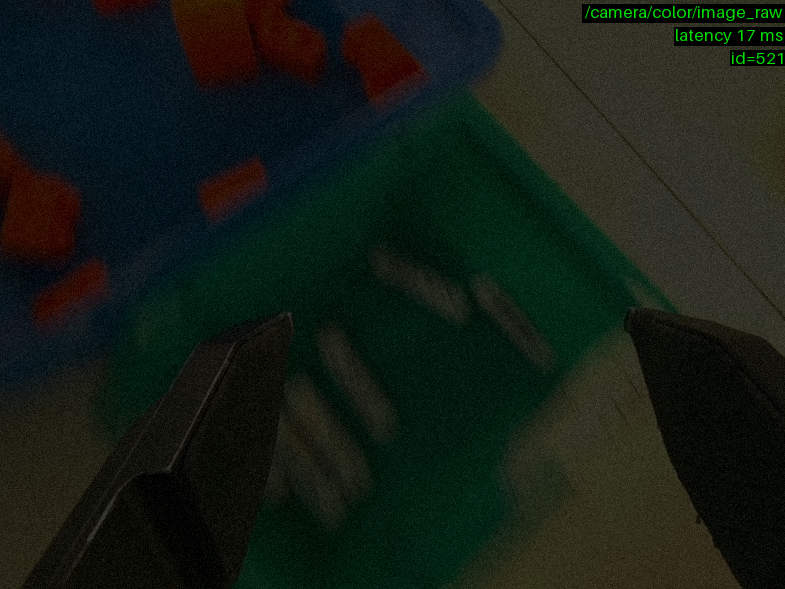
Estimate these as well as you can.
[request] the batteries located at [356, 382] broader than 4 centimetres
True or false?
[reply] False
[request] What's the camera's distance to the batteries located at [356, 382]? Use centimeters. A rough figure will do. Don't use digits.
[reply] Twenty centimetres
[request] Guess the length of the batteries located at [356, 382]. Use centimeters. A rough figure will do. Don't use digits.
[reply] Five centimetres
